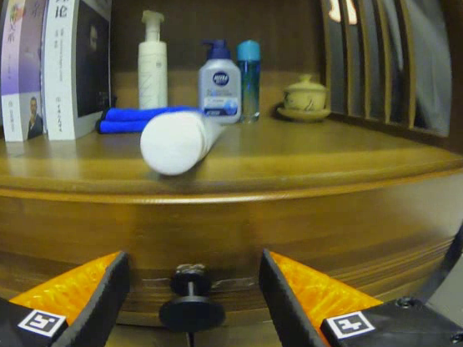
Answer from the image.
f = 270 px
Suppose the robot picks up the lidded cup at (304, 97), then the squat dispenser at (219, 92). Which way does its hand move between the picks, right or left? left
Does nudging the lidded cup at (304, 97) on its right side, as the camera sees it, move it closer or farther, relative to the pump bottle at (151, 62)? closer
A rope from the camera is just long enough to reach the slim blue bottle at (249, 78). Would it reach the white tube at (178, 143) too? yes
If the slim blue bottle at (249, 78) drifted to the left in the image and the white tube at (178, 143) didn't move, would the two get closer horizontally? yes
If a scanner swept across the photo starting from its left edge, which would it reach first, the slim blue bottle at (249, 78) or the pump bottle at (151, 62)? the pump bottle
